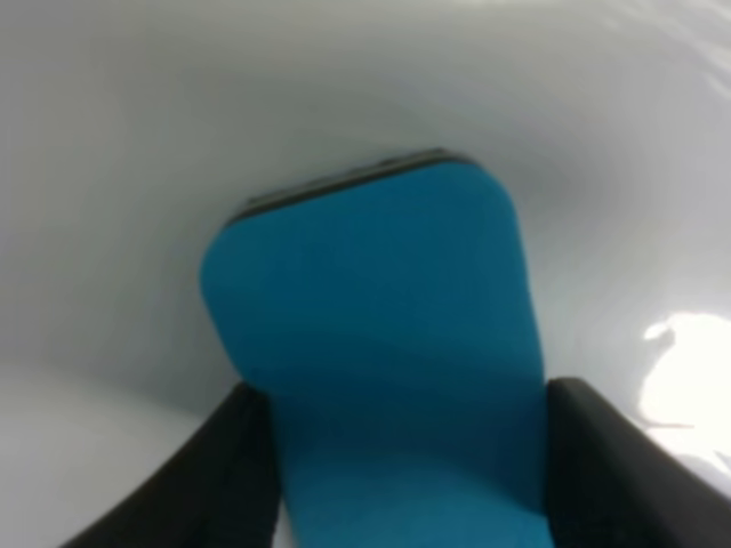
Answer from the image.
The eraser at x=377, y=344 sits 10.5 centimeters from the camera.
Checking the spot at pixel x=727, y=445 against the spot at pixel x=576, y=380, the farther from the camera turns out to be the spot at pixel x=727, y=445.
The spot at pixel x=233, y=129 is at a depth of 10.9 centimeters.
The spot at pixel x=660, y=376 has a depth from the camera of 12.8 centimeters.
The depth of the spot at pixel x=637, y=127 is 11.2 centimeters.
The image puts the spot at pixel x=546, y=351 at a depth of 12.5 centimeters.
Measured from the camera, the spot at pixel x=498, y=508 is 11.2 centimeters away.
